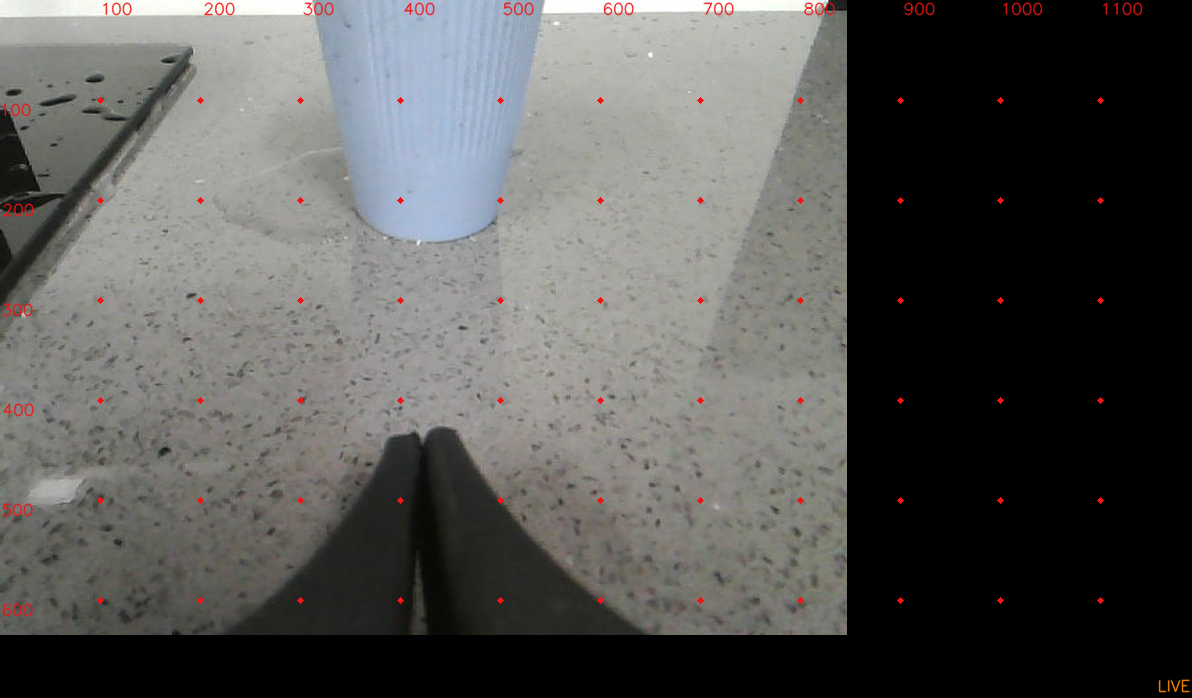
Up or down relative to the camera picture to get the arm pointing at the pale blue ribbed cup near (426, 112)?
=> up
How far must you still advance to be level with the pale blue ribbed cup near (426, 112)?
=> about 11.1 centimeters
